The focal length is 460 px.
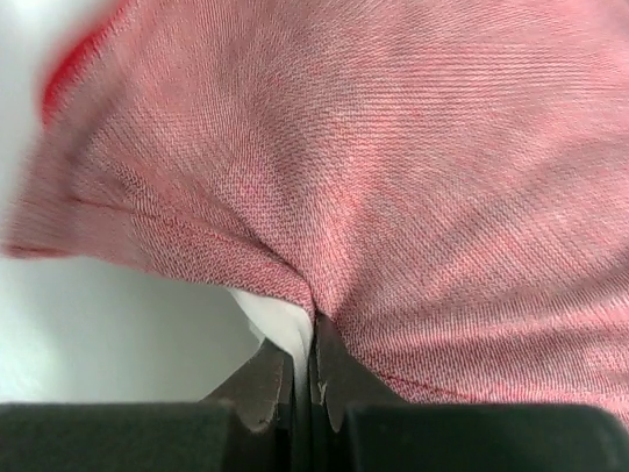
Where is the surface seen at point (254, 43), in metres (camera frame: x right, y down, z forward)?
(-0.023, -0.073, 0.175)

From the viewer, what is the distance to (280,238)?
14.2 centimetres

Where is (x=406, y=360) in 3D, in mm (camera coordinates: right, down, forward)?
(30, 40, 146)

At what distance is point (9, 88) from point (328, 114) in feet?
0.445

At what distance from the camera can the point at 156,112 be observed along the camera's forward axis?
154 millimetres

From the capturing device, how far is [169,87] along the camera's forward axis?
0.525 ft

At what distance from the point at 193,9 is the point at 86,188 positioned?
83 millimetres

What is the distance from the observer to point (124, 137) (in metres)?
0.148

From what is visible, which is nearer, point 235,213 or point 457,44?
point 235,213

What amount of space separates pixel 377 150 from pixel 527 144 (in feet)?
0.229

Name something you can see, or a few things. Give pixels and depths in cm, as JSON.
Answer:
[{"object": "pink pillowcase", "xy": [395, 145], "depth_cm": 17.3}]

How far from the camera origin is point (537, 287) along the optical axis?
16.6cm

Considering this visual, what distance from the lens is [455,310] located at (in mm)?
156

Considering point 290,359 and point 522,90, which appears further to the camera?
point 522,90

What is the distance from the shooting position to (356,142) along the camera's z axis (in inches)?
6.44

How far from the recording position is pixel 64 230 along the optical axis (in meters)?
0.145

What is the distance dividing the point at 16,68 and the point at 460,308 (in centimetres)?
20.1

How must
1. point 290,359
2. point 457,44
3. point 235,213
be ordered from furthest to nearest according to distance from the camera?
point 457,44
point 235,213
point 290,359
